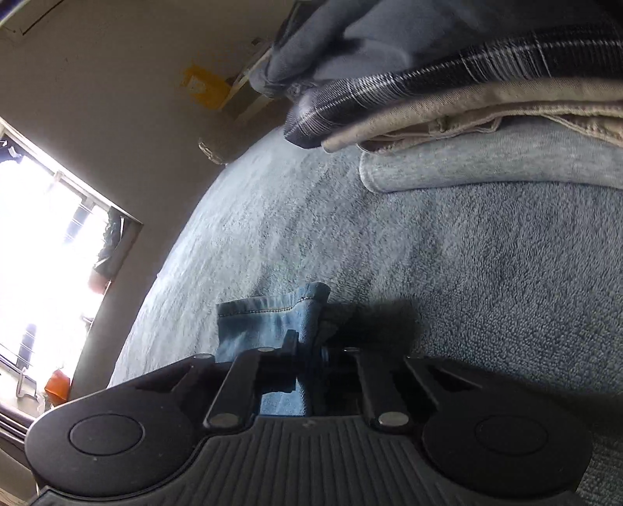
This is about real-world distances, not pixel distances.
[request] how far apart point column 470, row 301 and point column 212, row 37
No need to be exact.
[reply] Roughly 195 cm
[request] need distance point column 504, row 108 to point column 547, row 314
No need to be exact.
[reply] Roughly 8 cm
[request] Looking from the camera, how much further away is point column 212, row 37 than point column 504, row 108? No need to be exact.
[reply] Roughly 120 cm
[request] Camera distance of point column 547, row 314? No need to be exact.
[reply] Roughly 8 cm
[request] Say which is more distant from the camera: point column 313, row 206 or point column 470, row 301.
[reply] Point column 313, row 206
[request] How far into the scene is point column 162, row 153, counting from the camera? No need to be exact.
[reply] Roughly 130 cm
